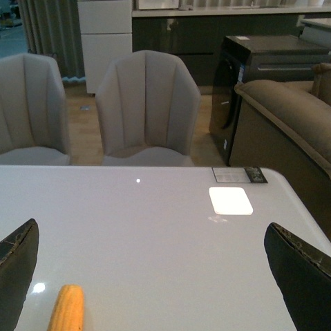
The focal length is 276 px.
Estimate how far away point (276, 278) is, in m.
0.095
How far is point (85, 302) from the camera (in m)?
0.435
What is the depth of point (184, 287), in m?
0.471
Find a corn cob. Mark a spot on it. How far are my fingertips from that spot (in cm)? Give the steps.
Where the fingertips would meet: at (150, 231), depth ~ 10.0 cm
Corn cob: at (67, 309), depth ~ 37.3 cm
Ahead = object depth - fingertip depth = 37.3 - 10.0 = 27.3 cm
Right of the fingertips ~ -9.2 cm
Down from the fingertips ~ 16.9 cm
Distance = sqrt(ahead**2 + right**2 + down**2) = sqrt(27.3**2 + (-9.2)**2 + 16.9**2) = 33.4 cm
